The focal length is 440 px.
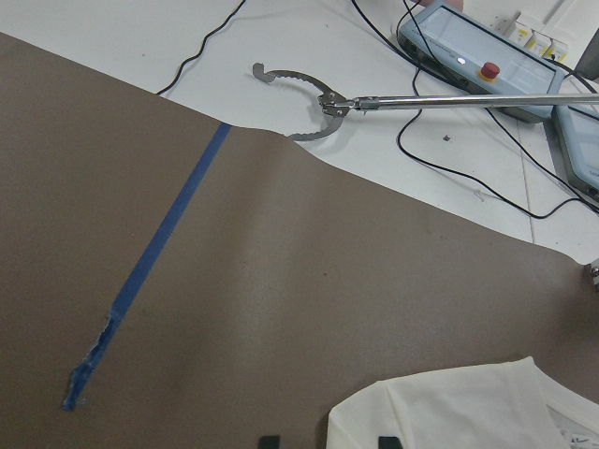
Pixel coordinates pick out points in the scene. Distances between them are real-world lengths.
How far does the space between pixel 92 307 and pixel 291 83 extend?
464 millimetres

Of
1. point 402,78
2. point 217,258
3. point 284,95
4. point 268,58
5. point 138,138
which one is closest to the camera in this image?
point 217,258

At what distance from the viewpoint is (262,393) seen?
0.872ft

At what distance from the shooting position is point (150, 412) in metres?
0.242

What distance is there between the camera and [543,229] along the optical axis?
0.605m

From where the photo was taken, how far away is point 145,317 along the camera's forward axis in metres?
0.272

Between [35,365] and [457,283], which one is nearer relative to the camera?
[35,365]

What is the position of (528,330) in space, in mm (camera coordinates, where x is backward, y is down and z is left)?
(-355, 85, -186)

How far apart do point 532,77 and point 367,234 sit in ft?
2.093

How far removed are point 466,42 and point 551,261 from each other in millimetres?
549

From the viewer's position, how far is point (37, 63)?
37.1 cm

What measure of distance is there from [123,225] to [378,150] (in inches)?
15.52

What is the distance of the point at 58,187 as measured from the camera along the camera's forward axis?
307 mm

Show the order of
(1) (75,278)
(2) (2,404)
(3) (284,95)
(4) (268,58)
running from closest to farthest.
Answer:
1. (2) (2,404)
2. (1) (75,278)
3. (3) (284,95)
4. (4) (268,58)

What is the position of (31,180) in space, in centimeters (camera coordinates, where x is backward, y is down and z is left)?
(-30.4, -3.3, 18.8)

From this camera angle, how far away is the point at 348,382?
28.6cm

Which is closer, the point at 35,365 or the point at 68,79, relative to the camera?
the point at 35,365

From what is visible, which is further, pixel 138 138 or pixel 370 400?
pixel 138 138

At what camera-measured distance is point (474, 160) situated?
0.657 meters

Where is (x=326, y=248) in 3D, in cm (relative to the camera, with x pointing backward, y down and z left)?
(-34.5, 1.7, -2.1)

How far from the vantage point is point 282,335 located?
292 millimetres

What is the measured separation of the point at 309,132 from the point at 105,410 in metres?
0.430

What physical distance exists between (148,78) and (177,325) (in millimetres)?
393
